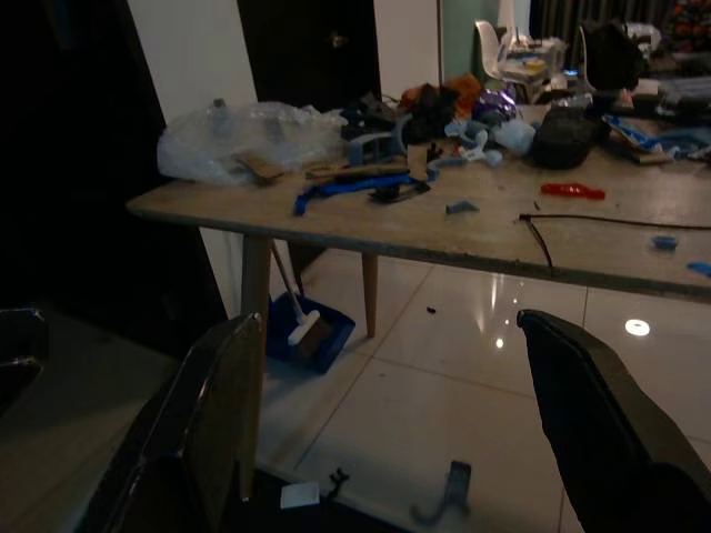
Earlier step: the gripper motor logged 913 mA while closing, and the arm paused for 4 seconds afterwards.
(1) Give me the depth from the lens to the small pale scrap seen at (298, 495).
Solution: Around 961 millimeters.
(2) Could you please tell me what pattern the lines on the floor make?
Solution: A grid of large tiles
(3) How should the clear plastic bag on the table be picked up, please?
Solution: Pinch a loose fold of the plastic and lift slowly, in case something is inside or resting on it.
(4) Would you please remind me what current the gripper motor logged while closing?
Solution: The gripper motor logged 913 mA while closing.
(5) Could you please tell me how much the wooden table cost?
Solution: I'm sorry, but I can't tell the table's price from a photo.
